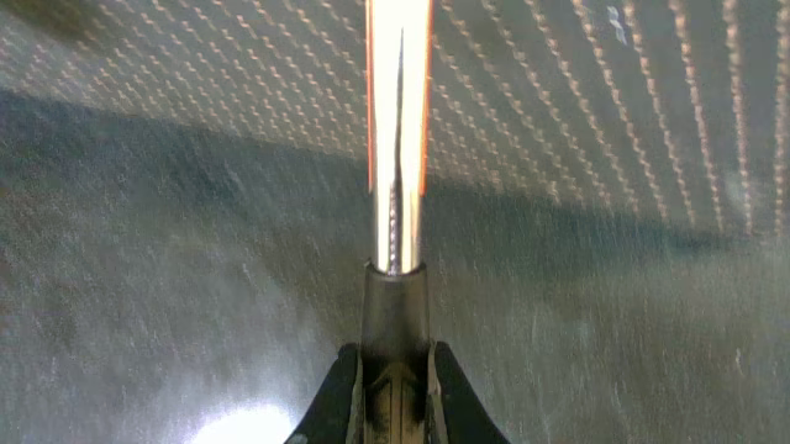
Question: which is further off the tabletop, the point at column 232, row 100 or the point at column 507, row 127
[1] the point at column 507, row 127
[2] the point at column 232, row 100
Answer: 1

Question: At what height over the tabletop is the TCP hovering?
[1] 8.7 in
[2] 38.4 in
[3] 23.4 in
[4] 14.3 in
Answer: 1

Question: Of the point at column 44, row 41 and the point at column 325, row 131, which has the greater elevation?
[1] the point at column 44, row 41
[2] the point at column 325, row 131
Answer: 1

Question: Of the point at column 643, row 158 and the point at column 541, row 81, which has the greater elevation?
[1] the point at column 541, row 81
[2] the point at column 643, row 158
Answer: 1

